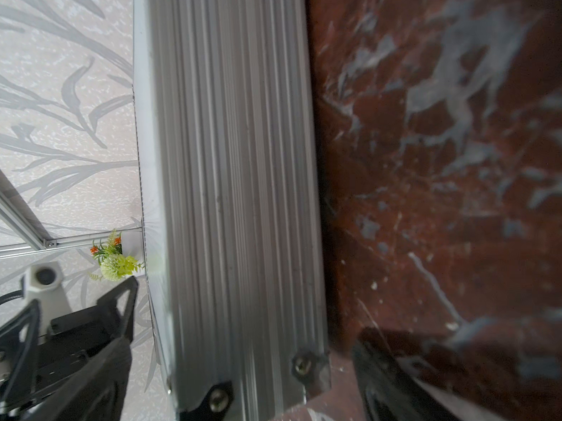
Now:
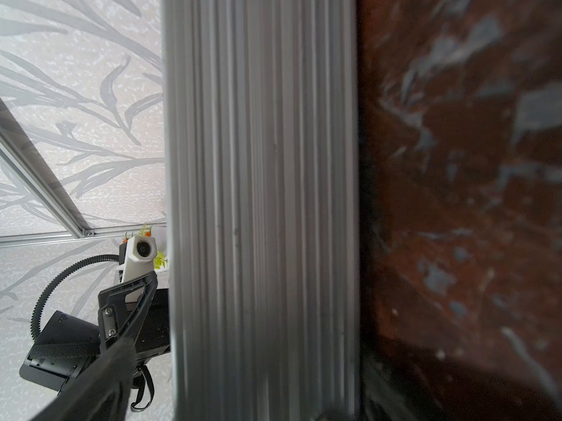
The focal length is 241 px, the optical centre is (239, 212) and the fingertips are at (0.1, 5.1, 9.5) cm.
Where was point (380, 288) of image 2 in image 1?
[332, 245]
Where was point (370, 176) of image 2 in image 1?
[320, 157]
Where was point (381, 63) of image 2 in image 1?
[323, 67]
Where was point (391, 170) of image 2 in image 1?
[334, 150]
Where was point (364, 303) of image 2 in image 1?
[324, 258]
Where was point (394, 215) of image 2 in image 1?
[338, 185]
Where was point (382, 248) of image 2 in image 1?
[331, 213]
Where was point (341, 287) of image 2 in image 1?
[307, 245]
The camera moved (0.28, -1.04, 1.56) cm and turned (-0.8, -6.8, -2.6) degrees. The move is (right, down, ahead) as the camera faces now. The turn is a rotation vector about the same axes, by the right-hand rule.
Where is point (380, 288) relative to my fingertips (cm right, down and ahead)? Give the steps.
Match in image 1: (332, 245)
Lens distortion: small
Without the rotation = (332, 245) rotated by (0.8, 6.8, 2.6) degrees = (365, 248)
Shift in y = 248 - 288 = -40 px
Pixels from centre = 248 - 212 = 36 px
Depth = (focal length * move down - pixels from centre * move ahead) / shift = (241 * (-1.04) - 36 * 1.56) / (-40) = (-250.64 - 56.16) / (-40) = -306.8 / (-40) = 7.7 cm
Right of the camera ≈ 4.5 cm
Down from the camera ≈ 2.2 cm
From the fingertips = (right, down, depth) - fingertips = (4.5, 2.2, 7.7) - (0.1, 5.1, 9.5) = (4.4, -2.9, -1.8) cm
Between the fingers? no
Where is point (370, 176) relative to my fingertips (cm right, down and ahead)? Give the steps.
Match in image 1: (320, 157)
Lens distortion: small, but non-square pixels can throw off triangulation
Depth by eye ≈ 8.4 cm
Right of the camera = (x - centre x) * depth / focal length = (370 - 239) * 8.4 / 241 = 4.6 cm
Down from the camera = (y - centre y) * depth / focal length = (176 - 212) * 8.4 / 241 = -1.3 cm
From the fingertips = (right, down, depth) - fingertips = (4.6, -1.3, 8.4) - (0.1, 5.1, 9.5) = (4.5, -6.4, -1.1) cm
Between the fingers? no
